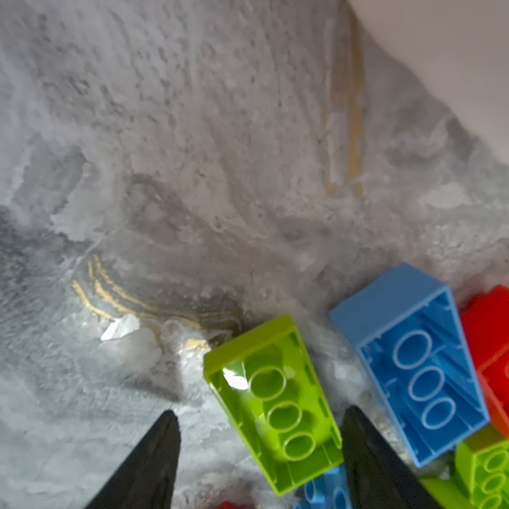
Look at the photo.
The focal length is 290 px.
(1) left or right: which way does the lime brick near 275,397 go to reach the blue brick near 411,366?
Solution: Right.
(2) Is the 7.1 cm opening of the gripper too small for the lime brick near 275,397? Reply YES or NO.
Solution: NO.
